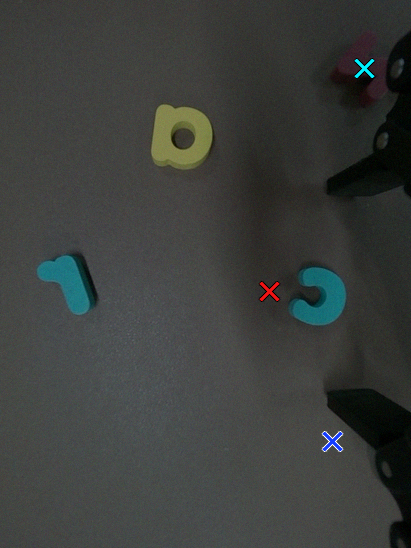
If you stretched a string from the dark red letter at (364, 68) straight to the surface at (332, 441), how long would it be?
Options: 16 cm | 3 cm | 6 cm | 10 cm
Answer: 16 cm
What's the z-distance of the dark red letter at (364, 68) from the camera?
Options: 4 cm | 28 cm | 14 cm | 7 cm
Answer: 14 cm
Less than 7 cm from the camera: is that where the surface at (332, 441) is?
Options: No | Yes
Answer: No
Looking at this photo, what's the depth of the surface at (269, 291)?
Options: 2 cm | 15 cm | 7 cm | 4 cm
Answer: 15 cm
